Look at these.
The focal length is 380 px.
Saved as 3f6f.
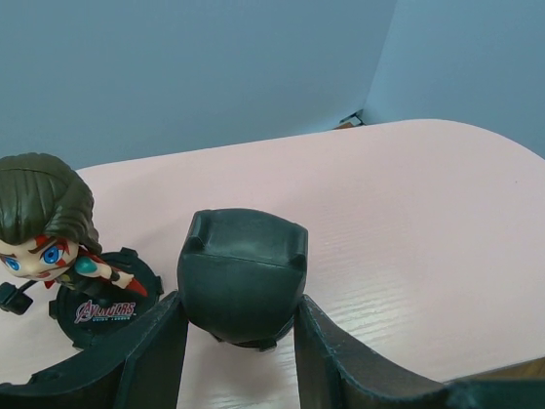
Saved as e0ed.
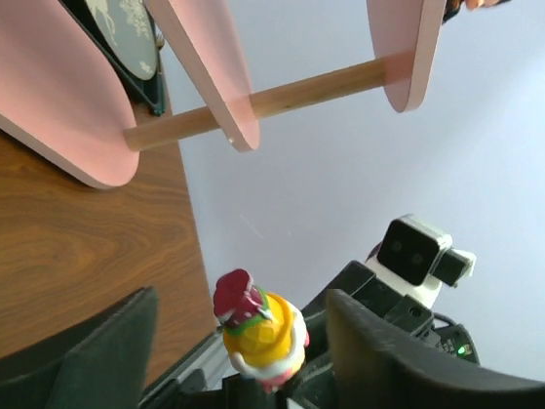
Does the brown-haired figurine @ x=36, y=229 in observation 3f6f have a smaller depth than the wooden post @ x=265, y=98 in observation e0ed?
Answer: Yes.
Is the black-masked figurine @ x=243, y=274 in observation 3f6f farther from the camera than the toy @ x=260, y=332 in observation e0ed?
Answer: No.
